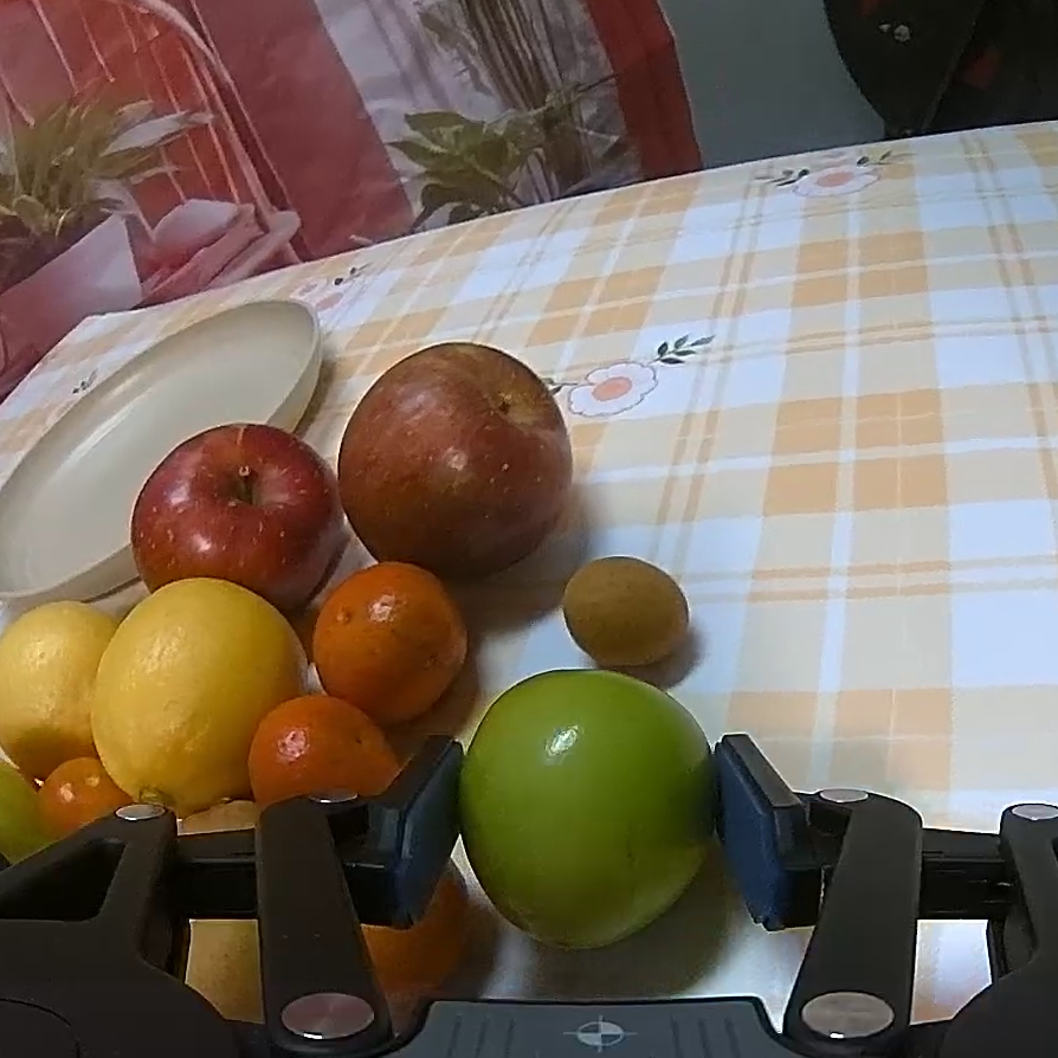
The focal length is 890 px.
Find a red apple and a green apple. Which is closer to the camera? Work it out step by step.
Red apple: at (455, 446), depth ≈ 21.4 cm
Green apple: at (586, 788), depth ≈ 12.1 cm
Comparison: 12.1 < 21.4
Closer: green apple
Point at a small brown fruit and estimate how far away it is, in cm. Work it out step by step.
Location: (626, 612)
Endpoints: (563, 611), (688, 611)
Size in pixels = 688 − 563 = 125 px
Real size ≈ 2.8 cm
Distance from the camera = focal length × real size ÷ size in pixels = 890 × 2.8 ÷ 125 = 19.9 cm
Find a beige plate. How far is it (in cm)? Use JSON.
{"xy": [53, 537], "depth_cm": 36.5}
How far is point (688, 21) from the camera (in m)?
1.224
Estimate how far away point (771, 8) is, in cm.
126.5
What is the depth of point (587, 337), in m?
0.330
